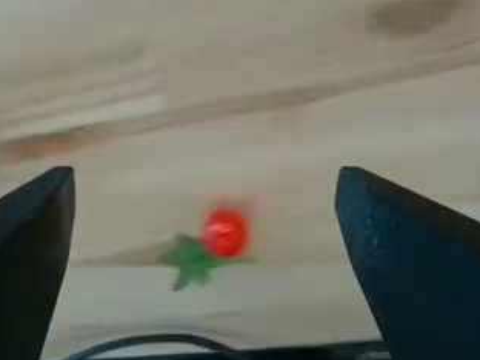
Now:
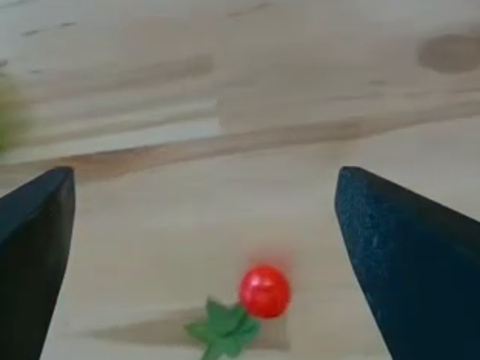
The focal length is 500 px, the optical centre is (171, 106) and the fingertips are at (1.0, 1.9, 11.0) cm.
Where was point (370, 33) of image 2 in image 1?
[314, 5]
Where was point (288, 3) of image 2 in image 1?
out of view
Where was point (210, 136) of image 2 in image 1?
[155, 111]
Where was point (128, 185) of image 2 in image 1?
[84, 156]
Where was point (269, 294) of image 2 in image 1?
[231, 237]
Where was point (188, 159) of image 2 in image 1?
[137, 132]
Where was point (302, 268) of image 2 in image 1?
[259, 207]
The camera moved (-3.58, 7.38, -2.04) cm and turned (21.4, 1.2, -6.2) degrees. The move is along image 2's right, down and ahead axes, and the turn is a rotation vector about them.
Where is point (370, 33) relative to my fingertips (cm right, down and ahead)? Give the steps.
Same point in image 1: (314, 5)
Lens distortion: small
Without the rotation = (314, 5) rotated by (-21.4, -1.2, 6.2) degrees = (303, 209)
Disparity in y = 209 - 33 = 176 px
Pixels from centre = 209 - 106 = 103 px
Depth = (focal length × move down - pixels from centre × move ahead) / disparity = (500 × 7.38 - 103 × (-2.04)) / 176 = (3690 - (-210.12)) / 176 = 3900.12 / 176 = 22.2 cm
Right of the camera = (x - centre x) × depth / focal length = (370 - 171) × 22.2 / 500 = 8.8 cm
Down from the camera = (y - centre y) × depth / focal length = (33 - 106) × 22.2 / 500 = -3.2 cm
From the fingertips = (right, down, depth) - fingertips = (8.8, -3.2, 22.2) - (1.0, 1.9, 11.0) = (7.8, -5.1, 11.2) cm
Would closing now pinch that exact spot? no
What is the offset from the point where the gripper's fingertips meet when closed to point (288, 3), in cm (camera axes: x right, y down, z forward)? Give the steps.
Same point in image 1: out of view, so can't triangulate
Estimated depth ≈ 22.2 cm
Right of the camera = (x - centre x) × depth / focal length = (288 - 171) × 22.2 / 500 = 5.2 cm
Down from the camera = (y - centre y) × depth / focal length = (3 - 106) × 22.2 / 500 = -4.6 cm
From the fingertips = (right, down, depth) - fingertips = (5.2, -4.6, 22.2) - (1.0, 1.9, 11.0) = (4.2, -6.5, 11.2) cm
Would closing now pinch that exact spot? no
